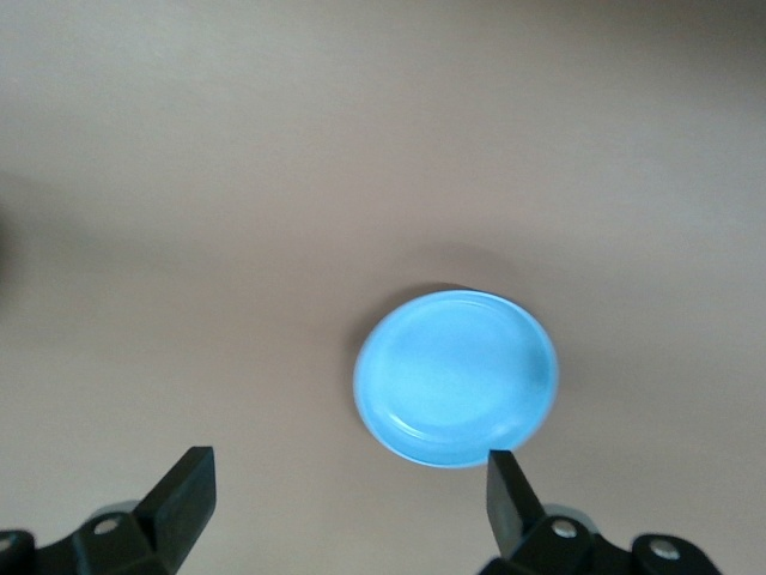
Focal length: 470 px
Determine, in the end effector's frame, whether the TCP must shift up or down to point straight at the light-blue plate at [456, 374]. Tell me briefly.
Shift down.

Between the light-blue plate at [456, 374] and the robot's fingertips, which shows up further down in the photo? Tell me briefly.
The robot's fingertips are further down in the photo.

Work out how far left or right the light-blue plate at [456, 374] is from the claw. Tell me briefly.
Maybe 3.4 inches to the right.

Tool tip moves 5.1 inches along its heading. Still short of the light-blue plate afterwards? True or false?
True

